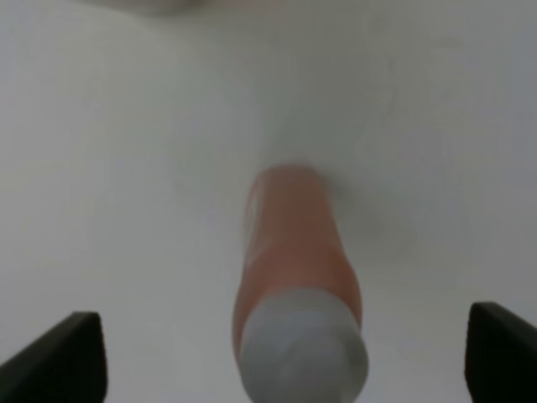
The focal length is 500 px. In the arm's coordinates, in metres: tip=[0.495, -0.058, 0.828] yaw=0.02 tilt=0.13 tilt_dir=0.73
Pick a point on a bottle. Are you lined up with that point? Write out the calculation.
Bottle: at (294, 253)
Where the gripper would land: (287, 334)
Error right in the image: about 0.002 m
Error up in the image: about 0.017 m
Image right, in the arm's axes = (cos(yaw), sin(yaw)) = (cos(0.02), sin(0.02)) = (1.000, 0.020)
Image up, in the arm's axes = (-sin(yaw), cos(yaw)) = (-0.020, 1.000)
Move = error right * image right + error up * image up = 0.002 * (1.000, 0.020) + 0.017 * (-0.020, 1.000) = (0.002, 0.017) m
Target = tip + move = (0.495, -0.058) + (0.002, 0.017) = (0.497, -0.041) m
Length of the move = sqrt(0.002^2 + 0.017^2) = 0.017 m
Lined up (within 0.02 m)? 0.017 < 0.02, so yes
